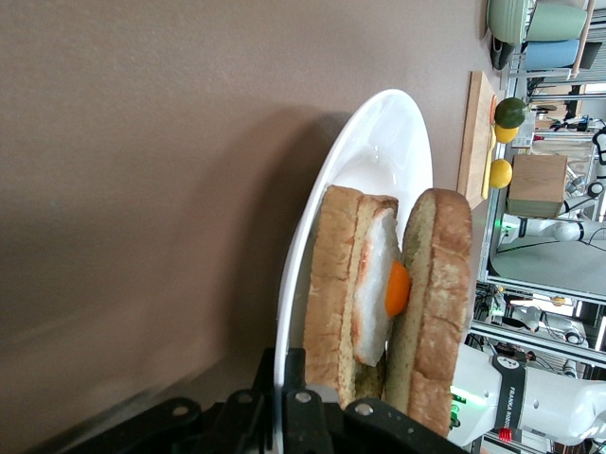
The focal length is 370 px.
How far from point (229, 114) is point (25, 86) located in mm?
65

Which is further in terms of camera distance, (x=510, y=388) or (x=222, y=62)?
(x=510, y=388)

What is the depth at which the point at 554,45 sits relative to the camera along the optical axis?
0.871 metres

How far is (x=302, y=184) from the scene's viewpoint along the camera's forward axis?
185mm

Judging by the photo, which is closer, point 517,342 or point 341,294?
point 341,294

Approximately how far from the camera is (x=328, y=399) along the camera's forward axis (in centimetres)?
13.3

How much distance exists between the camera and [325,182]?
14.5 centimetres

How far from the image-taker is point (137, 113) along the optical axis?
10.3cm

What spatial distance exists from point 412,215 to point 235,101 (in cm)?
13.2

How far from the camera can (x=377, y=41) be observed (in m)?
0.241

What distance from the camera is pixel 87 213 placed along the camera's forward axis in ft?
0.311

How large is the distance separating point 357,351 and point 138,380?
105mm

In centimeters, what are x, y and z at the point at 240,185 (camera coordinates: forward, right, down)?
(14.5, -2.6, -1.8)

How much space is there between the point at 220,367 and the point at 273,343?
0.038 m

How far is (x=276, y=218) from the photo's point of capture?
0.169 metres

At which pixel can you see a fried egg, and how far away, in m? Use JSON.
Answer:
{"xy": [384, 284], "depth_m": 0.195}

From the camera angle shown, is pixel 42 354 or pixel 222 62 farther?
pixel 222 62

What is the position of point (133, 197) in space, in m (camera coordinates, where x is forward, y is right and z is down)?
(0.106, -0.050, -0.010)
